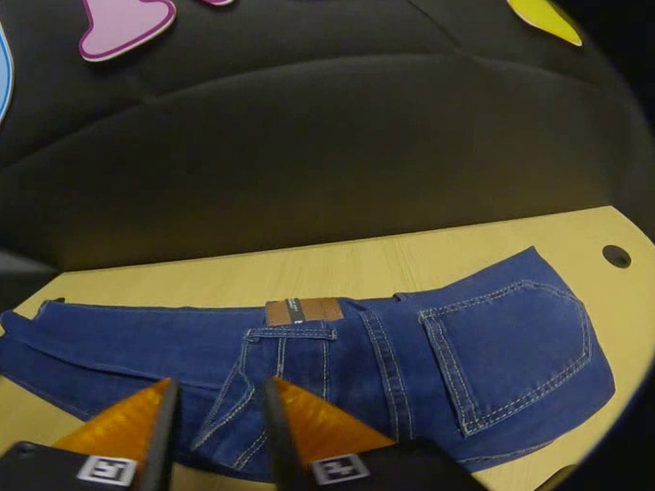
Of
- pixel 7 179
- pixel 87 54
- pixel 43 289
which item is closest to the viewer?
pixel 87 54

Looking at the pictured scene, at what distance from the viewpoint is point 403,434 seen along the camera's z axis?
0.151 metres

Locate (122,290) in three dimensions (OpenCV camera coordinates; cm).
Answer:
(-29.2, 7.7, 36.6)

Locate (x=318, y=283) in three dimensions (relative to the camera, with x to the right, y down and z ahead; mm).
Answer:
(-8, 46, 335)

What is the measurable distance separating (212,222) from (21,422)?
1.201 ft

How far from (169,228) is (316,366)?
0.285 meters

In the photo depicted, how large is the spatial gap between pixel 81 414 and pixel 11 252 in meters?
0.495

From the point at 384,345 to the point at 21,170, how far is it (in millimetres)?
526

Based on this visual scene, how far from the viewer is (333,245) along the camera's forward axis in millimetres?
398

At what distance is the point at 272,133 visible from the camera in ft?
0.962

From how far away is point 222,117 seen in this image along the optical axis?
275mm

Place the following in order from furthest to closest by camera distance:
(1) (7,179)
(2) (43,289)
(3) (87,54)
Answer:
(2) (43,289)
(1) (7,179)
(3) (87,54)

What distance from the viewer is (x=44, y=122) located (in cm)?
23.3

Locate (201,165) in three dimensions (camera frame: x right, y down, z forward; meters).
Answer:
(-0.135, -0.103, 0.309)

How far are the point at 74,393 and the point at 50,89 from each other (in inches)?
16.05

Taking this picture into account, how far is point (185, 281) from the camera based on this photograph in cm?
37.4

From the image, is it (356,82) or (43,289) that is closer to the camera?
(356,82)

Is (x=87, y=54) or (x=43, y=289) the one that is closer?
(x=87, y=54)

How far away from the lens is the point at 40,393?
17.8cm

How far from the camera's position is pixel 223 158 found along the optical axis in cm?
30.6

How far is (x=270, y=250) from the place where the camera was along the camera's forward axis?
1.347 ft

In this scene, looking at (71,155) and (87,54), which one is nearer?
(87,54)

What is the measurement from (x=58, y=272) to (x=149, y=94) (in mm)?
480
